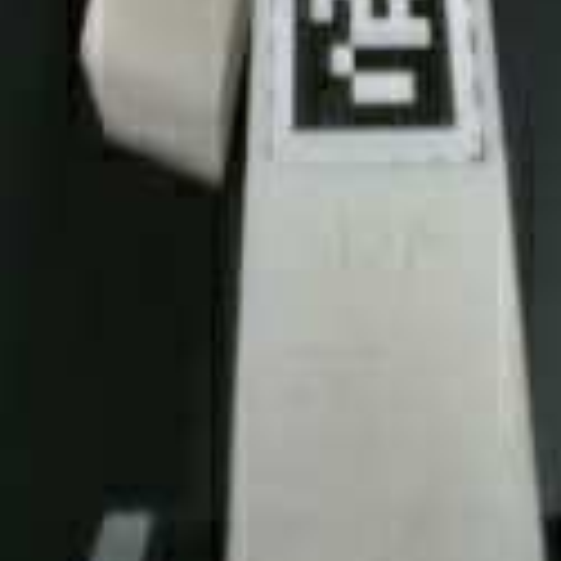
whats closer to the camera point (x=235, y=222) or point (x=186, y=47)
A) point (x=235, y=222)
B) point (x=186, y=47)
-> B
How far apart are point (x=145, y=329) and point (x=186, y=47) in real space, point to point?
A) 2.1 cm
B) 4.3 cm
-> B
Please tell me the depth of point (x=177, y=302) as seen from the camera.
A) 17.9 cm
B) 2.5 cm
C) 4.8 cm
D) 9.3 cm
-> A
Could you tell me how far apart point (x=177, y=262) and point (x=235, y=222) really are (centimeters)?
-> 1.6 cm.
What is the Euclidean distance between point (x=15, y=51) and point (x=536, y=347)?
A) 14.1 cm
B) 135.9 cm
C) 63.9 cm
D) 30.1 cm
-> A
